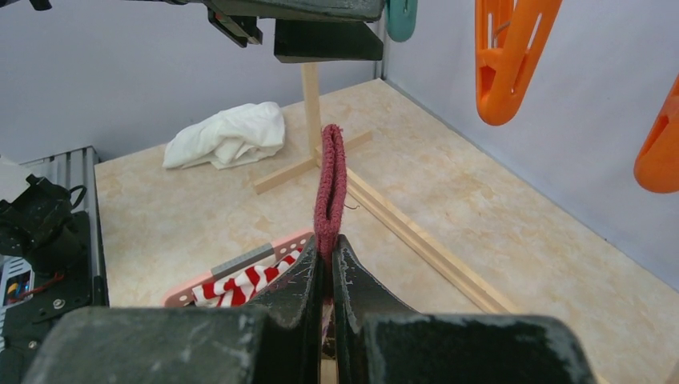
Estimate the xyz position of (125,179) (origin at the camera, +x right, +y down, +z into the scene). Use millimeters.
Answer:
(-417, -29, 667)

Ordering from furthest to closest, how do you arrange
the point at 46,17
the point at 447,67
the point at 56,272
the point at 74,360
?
the point at 447,67, the point at 46,17, the point at 56,272, the point at 74,360

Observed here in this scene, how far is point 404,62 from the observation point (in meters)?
0.878

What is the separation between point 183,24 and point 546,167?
2.446 feet

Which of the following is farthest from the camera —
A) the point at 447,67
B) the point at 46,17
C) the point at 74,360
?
the point at 447,67

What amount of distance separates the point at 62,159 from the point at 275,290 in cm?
83.6

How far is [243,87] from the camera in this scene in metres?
0.820

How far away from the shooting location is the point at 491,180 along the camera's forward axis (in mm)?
653

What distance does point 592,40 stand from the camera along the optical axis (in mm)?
496

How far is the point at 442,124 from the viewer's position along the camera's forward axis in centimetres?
78.5

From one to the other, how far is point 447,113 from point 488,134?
12.0 centimetres

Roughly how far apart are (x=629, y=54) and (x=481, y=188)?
0.923 feet

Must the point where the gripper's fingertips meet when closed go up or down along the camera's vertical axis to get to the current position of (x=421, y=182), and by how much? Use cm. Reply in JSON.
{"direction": "up", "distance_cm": 4.4}

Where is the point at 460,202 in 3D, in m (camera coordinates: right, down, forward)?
(0.215, 0.013, 0.614)

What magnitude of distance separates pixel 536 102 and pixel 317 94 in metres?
0.384

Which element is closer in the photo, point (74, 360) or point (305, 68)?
point (74, 360)

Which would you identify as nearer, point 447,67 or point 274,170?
point 274,170

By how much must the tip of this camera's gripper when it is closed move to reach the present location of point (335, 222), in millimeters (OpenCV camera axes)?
(3, -10, -23)

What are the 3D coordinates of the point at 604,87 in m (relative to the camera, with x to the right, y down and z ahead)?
(0.388, -0.157, 0.502)

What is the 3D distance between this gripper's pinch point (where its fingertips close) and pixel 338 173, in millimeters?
30

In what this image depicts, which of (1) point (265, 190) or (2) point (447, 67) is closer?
(1) point (265, 190)

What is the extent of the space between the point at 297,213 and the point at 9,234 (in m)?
0.377

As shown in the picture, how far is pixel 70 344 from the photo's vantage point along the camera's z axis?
0.031 meters

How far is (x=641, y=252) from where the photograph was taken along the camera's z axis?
52.7cm

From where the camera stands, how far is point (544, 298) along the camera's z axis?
19.00 inches

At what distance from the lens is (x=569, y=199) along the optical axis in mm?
602

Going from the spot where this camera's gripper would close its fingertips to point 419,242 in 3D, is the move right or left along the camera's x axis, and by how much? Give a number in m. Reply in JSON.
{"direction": "right", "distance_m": 0.124}
